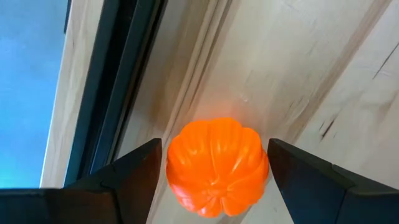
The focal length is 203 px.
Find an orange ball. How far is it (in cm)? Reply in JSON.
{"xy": [217, 165], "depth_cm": 9.2}
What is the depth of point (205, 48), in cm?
9.9
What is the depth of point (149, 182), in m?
0.087
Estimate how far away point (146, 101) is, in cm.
11.2
